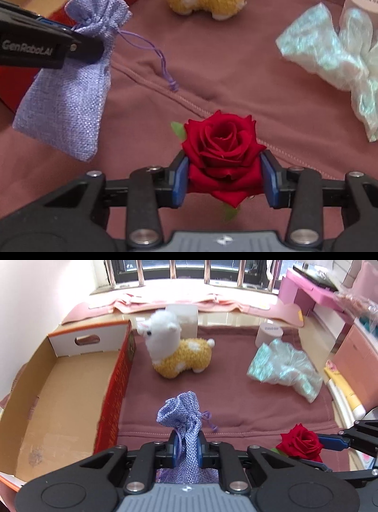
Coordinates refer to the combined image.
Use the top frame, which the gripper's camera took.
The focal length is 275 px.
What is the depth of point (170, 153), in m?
0.228
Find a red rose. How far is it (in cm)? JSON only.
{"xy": [222, 149], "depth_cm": 13.4}
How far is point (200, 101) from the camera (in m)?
0.259
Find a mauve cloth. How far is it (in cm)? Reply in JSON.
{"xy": [226, 64], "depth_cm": 28.6}
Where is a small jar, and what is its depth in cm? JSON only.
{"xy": [364, 5], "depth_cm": 28.2}
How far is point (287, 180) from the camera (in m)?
0.102
